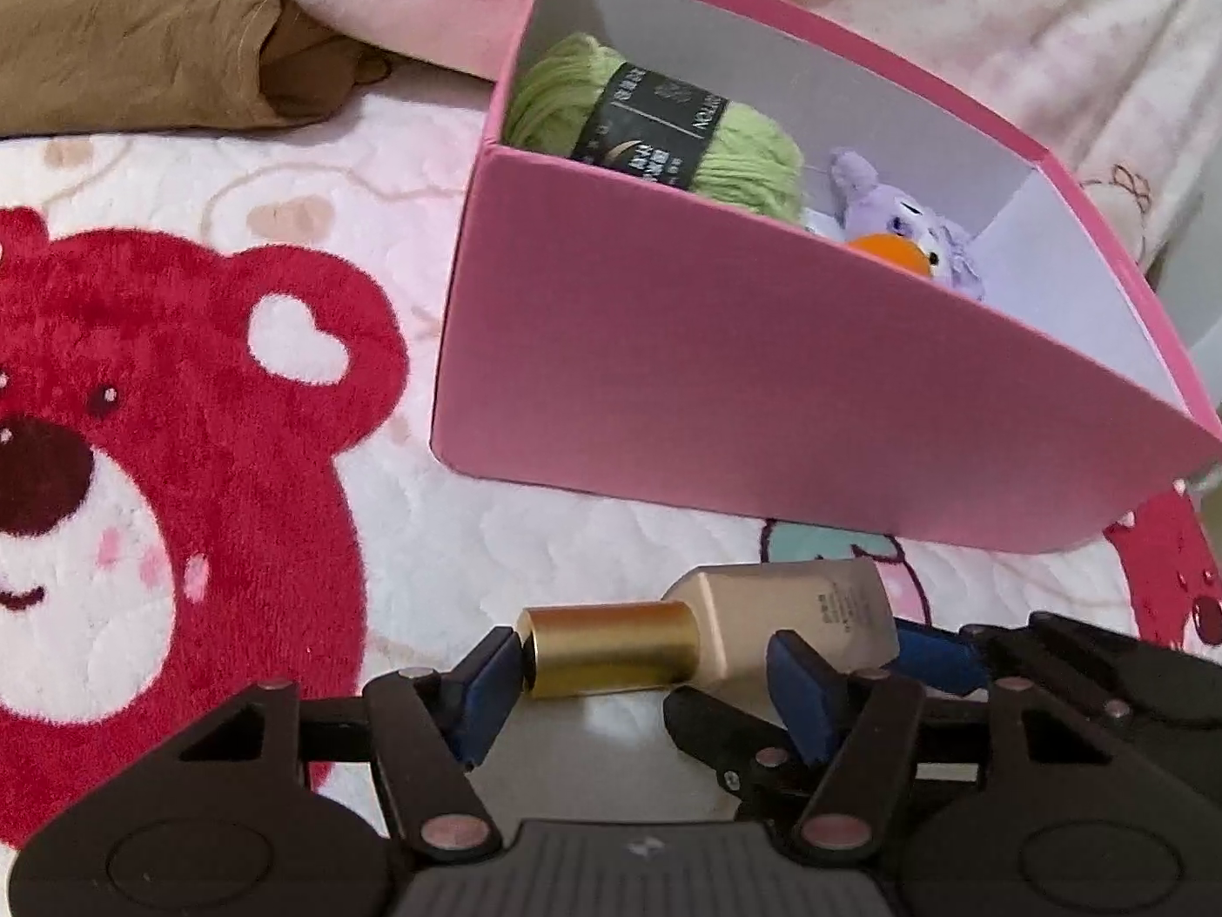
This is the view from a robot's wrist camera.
**Question:** Suppose two copies of the purple plush near (875,208) slid sideways at the same speed in opposite directions. Which way, right or left, is the one that exits the photo first going?
**Answer:** right

**Question:** To drag the purple plush near (875,208) toward the middle of the image, which side of it do you hold, right or left?
**Answer:** left

